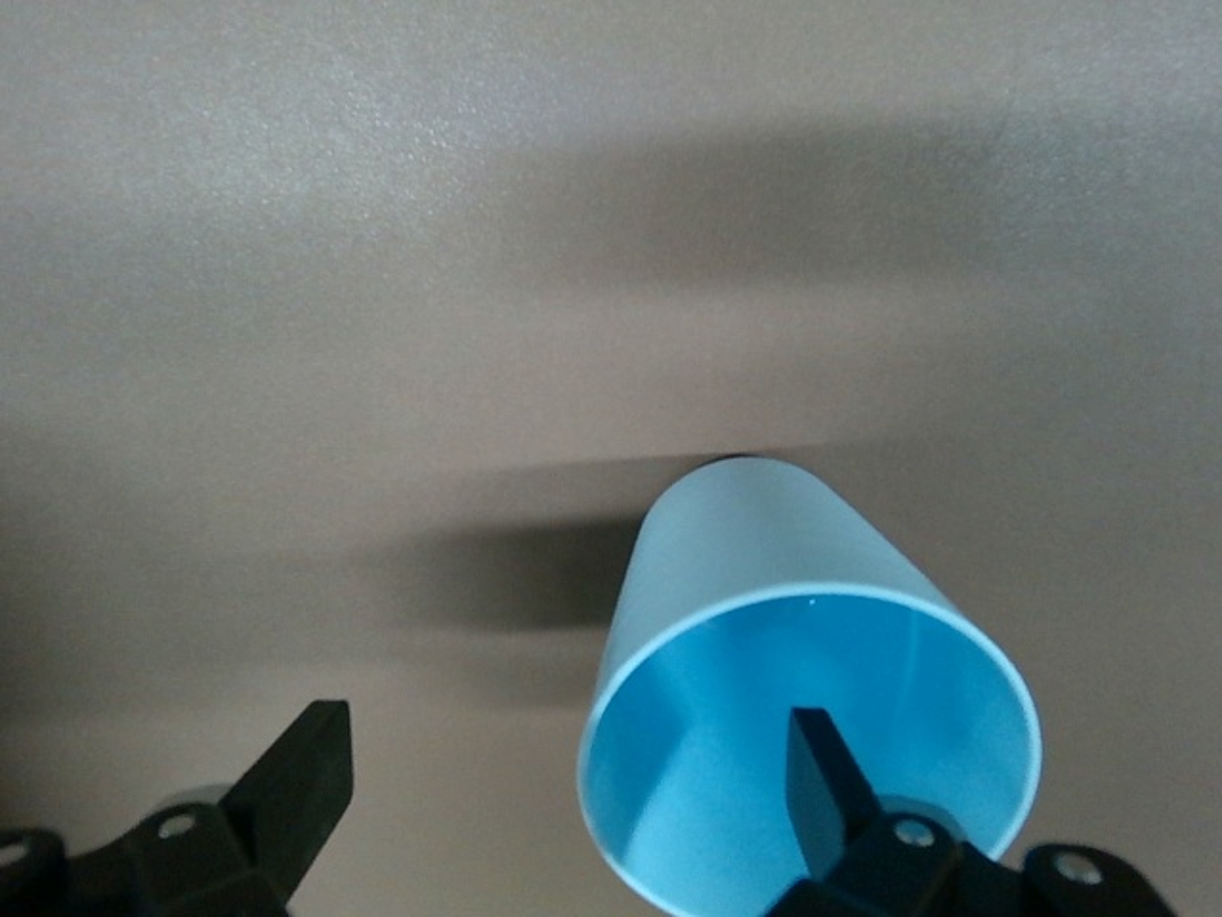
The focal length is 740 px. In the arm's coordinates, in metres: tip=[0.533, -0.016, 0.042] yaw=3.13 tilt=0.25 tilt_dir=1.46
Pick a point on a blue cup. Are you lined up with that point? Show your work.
Blue cup: at (694, 679)
Where the gripper would land: (584, 629)
Gap right in the image: about 0.029 m
Gap up in the image: about -0.001 m
Image right, in the arm's axes = (cos(yaw), sin(yaw)) = (cos(3.13), sin(3.13)) = (-1.000, 0.012)
Image up, in the arm's axes = (-sin(yaw), cos(yaw)) = (-0.012, -1.000)
Move = gap right * image right + gap up * image up = 0.029 * (-1.000, 0.012) + (-0.001) * (-0.012, -1.000) = (-0.029, 0.001) m
New position = tip + move = (0.533, -0.016) + (-0.029, 0.001) = (0.504, -0.015) m
Length of the move = sqrt((-0.029)^2 + 0.001^2) = 0.029 m
Lined up (within 0.02 m)? 0.029 >= 0.02, so no
